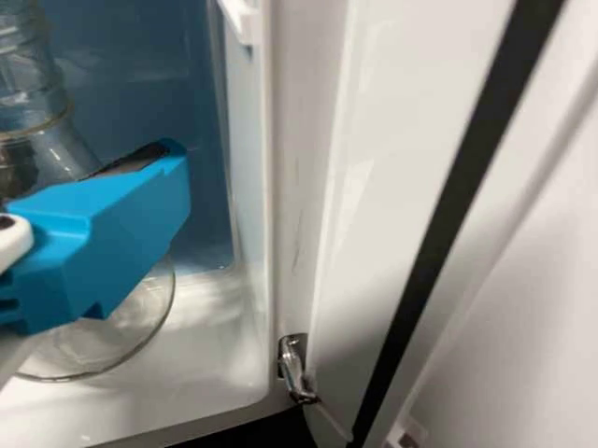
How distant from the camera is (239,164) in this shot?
15.6 cm

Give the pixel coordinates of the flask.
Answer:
(93, 327)

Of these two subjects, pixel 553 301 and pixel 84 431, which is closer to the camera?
pixel 553 301

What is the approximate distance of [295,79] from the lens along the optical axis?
0.10 m

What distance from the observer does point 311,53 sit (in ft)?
0.29

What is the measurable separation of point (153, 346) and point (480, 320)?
17.2 centimetres

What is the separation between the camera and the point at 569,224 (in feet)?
0.21

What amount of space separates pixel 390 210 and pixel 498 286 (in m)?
0.03

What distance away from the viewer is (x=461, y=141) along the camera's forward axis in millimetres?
70

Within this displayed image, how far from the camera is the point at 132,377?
0.651 ft

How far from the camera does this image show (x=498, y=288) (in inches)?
3.13

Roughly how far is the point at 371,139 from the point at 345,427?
11.3 centimetres

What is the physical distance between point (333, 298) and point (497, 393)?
0.161 feet

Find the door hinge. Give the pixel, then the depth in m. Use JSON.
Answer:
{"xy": [294, 369], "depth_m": 0.166}

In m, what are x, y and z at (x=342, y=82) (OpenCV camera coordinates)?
(0.010, -0.030, 0.087)

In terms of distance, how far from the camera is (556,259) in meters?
0.07

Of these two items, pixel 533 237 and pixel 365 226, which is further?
pixel 365 226

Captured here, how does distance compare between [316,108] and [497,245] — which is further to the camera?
[316,108]

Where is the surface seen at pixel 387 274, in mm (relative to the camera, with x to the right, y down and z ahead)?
(22, 12, 99)
